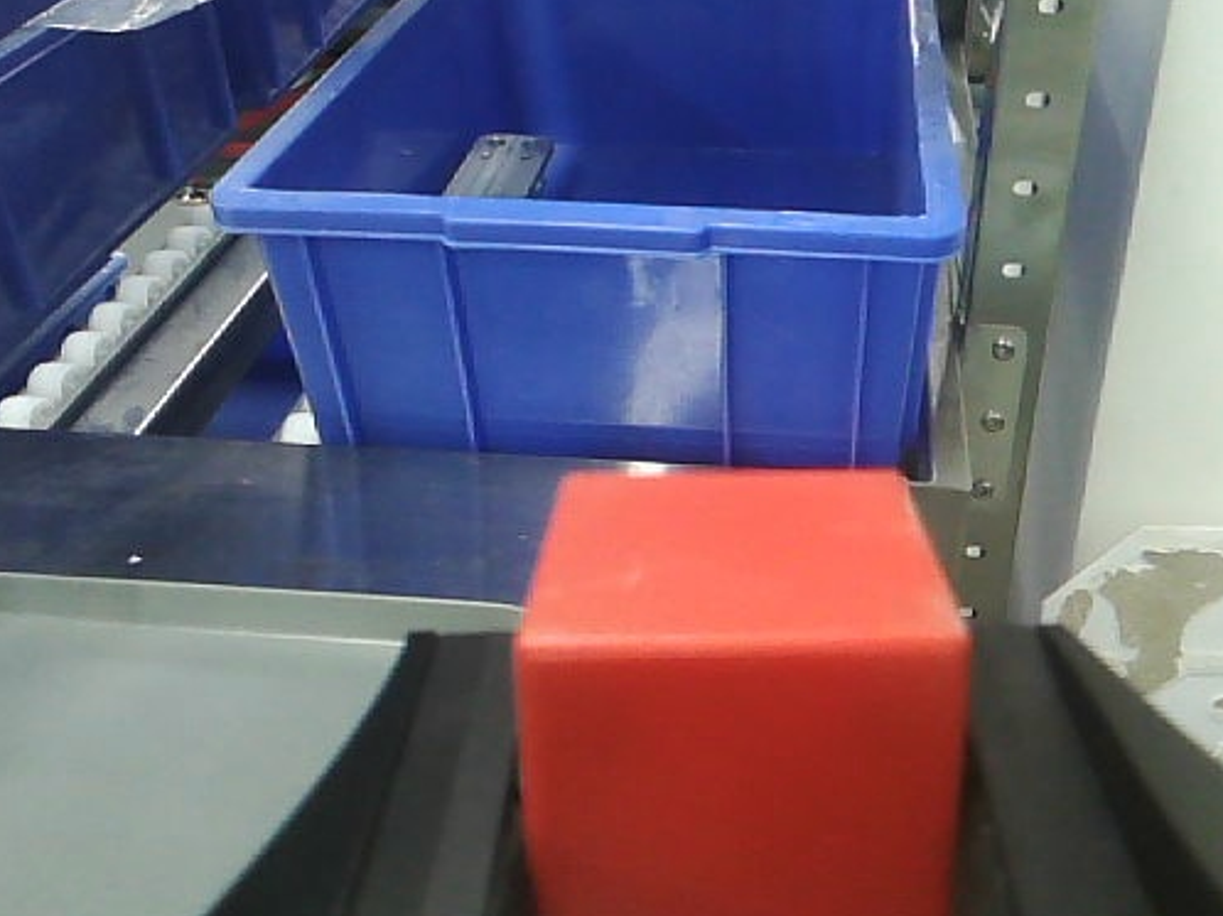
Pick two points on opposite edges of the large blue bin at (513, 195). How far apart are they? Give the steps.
Actual span ~ 34.7 cm
Edge pixels: (217, 189), (961, 206)
Span in pixels = sqrt((961 - 217)**2 + (206 - 189)**2) = 744 px
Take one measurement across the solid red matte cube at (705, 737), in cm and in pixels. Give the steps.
Actual span ~ 3.2 cm
Edge pixels: (521, 737), (963, 737)
Span in pixels = 963 - 521 = 442 px
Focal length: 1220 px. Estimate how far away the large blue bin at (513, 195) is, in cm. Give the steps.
Depth = focal length * actual span / span in pixels = 1220 * 34.7 / 744 = 56.9 cm
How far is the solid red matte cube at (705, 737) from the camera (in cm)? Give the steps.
Depth = focal length * actual span / span in pixels = 1220 * 3.2 / 442 = 8.8 cm
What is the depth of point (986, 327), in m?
0.72
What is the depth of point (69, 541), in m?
0.56
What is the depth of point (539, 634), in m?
0.09
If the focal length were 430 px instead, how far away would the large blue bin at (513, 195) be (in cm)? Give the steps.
Depth = focal length * actual span / span in pixels = 430 * 34.7 / 744 = 20.1 cm
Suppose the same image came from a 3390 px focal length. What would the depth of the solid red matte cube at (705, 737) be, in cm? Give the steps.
Depth = focal length * actual span / span in pixels = 3390 * 3.2 / 442 = 24.5 cm
